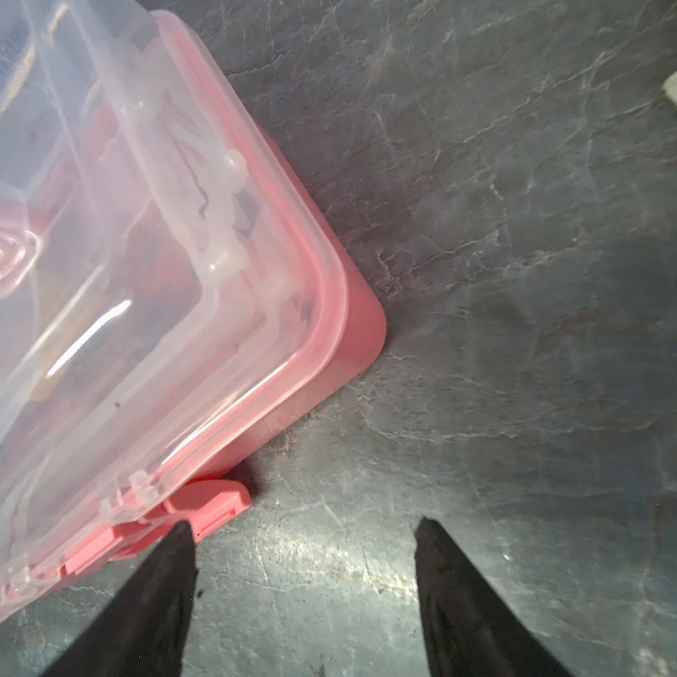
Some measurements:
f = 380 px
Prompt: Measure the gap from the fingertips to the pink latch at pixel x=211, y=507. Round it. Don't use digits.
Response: three inches

